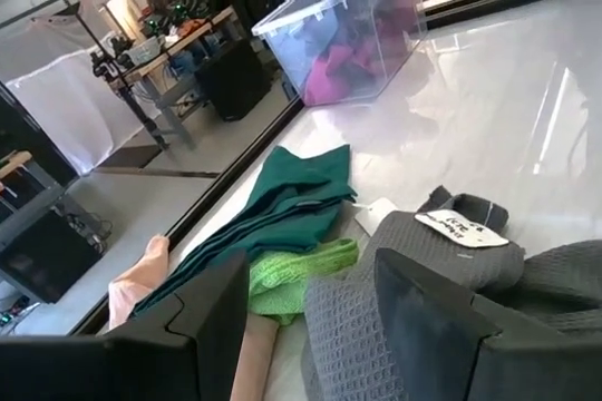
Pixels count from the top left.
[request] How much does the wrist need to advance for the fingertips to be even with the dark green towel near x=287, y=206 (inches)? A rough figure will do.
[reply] Estimated 8 inches.
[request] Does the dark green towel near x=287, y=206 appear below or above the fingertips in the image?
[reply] In the image, the dark green towel near x=287, y=206 is above the fingertips.
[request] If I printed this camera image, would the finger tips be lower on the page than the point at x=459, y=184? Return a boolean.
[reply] True.
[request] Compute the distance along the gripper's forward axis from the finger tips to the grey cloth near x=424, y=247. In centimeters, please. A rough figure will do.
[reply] 9 centimeters.
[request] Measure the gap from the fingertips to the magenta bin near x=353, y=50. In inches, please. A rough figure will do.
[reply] approx 18 inches
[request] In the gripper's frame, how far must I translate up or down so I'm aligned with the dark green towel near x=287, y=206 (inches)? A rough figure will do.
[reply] You'd move 2 inches down.
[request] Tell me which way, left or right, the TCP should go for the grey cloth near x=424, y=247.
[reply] Right, judging by the image.
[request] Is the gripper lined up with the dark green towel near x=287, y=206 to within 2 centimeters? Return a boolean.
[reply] false
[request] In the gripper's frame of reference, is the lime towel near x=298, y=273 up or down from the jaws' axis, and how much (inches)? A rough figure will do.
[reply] It's 3 inches down.
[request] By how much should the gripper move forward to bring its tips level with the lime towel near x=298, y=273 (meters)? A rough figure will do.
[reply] 0.11 meters along the approach axis.
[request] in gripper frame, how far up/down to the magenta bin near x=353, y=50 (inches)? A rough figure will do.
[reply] The gripper should go 3 inches up.
